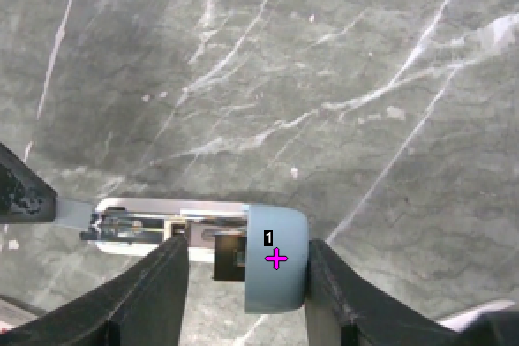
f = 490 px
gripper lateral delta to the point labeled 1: 9 millimeters right
